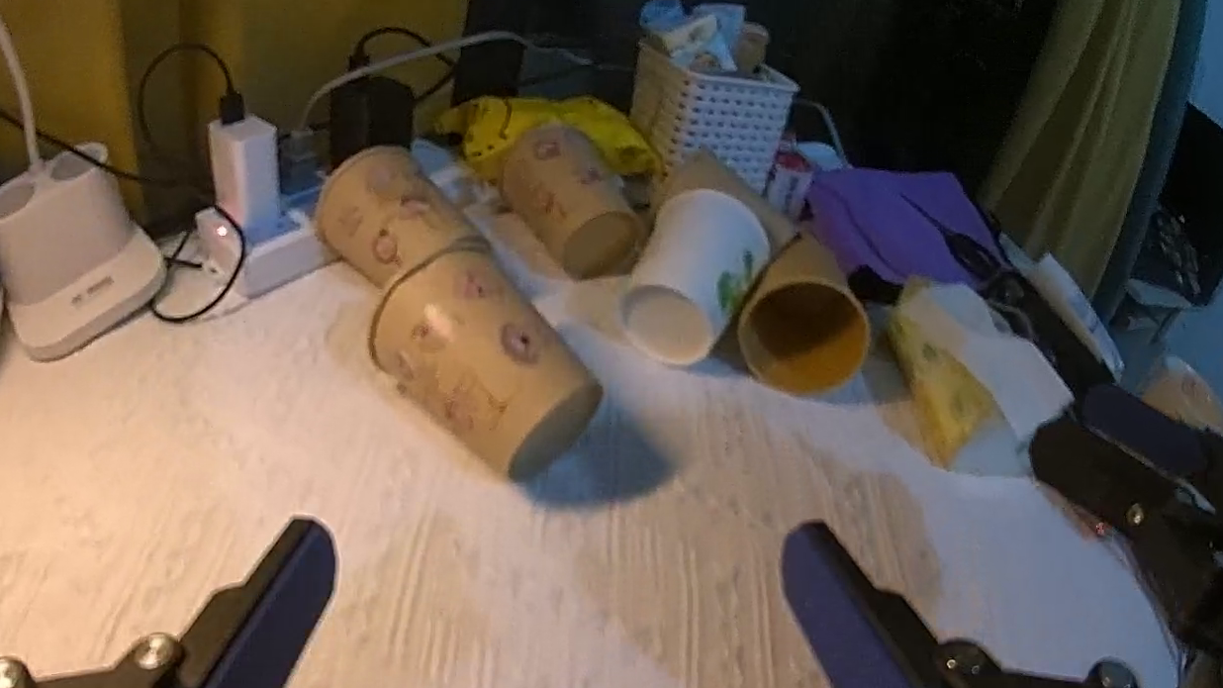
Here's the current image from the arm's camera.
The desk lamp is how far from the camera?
~25.8 cm

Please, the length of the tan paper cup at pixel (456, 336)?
~9.5 cm

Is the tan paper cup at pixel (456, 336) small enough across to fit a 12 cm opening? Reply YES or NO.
YES

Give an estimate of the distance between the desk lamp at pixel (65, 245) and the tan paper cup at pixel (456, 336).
~24.9 cm

